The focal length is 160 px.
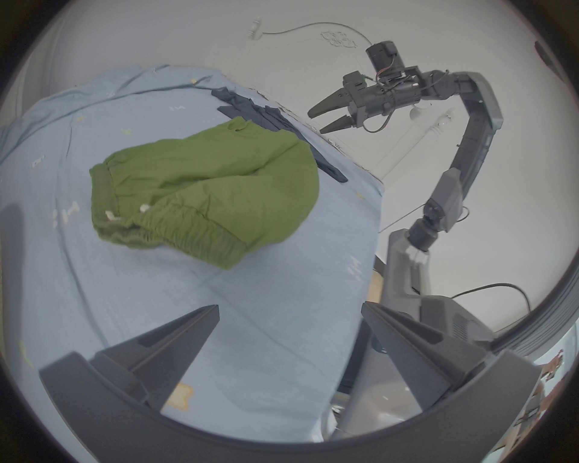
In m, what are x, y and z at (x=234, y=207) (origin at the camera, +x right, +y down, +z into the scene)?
(-0.049, -0.021, 0.134)

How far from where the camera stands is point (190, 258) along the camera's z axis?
0.508 ft

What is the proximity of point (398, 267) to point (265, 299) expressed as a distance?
32.6cm

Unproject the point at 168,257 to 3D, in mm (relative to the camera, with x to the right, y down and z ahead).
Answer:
(-132, 29, 142)

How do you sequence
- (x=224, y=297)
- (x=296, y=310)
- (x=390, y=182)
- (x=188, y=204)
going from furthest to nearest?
(x=390, y=182) > (x=296, y=310) > (x=224, y=297) > (x=188, y=204)

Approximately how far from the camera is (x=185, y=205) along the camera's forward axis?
11.5 cm

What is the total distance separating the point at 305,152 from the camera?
1.366 ft

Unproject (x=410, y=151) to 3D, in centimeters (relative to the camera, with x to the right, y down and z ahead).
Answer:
(60.8, -40.1, 61.1)

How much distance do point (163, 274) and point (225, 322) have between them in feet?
0.262

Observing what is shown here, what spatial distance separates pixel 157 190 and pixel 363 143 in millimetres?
894

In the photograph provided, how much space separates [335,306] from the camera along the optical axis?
206mm

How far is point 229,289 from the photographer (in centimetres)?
15.7

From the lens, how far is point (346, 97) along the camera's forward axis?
19.1 cm

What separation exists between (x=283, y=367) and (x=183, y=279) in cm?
13.9

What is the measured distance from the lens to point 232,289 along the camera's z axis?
0.521ft

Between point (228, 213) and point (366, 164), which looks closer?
point (228, 213)

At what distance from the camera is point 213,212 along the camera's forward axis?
0.122 m

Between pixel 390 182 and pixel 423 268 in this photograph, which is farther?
pixel 390 182

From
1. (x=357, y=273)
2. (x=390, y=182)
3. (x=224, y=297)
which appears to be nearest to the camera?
(x=224, y=297)

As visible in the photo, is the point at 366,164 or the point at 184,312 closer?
the point at 184,312

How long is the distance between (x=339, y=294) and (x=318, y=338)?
7.6 cm

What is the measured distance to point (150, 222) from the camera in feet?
0.317

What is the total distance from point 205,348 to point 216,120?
1.710 feet
